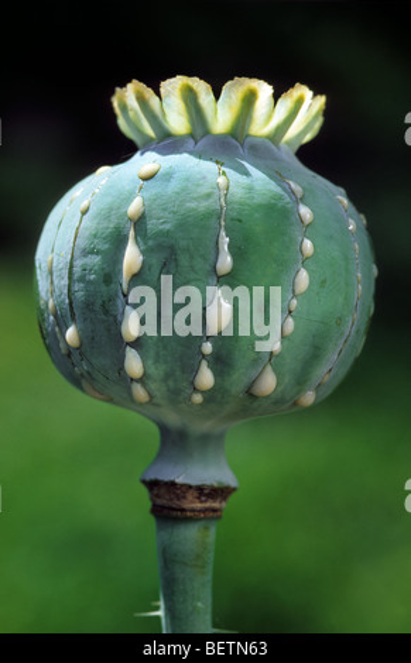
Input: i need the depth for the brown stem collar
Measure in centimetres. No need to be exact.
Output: 22
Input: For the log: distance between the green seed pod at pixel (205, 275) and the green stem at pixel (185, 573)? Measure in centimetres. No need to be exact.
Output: 5
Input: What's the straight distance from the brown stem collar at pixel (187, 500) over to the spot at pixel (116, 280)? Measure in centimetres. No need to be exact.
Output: 4
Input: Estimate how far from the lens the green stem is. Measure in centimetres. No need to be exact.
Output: 22
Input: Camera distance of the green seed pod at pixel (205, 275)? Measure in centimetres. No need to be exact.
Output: 21
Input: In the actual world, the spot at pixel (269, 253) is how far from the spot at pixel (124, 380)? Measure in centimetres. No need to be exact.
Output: 3
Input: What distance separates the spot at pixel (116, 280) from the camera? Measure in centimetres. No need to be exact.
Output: 21
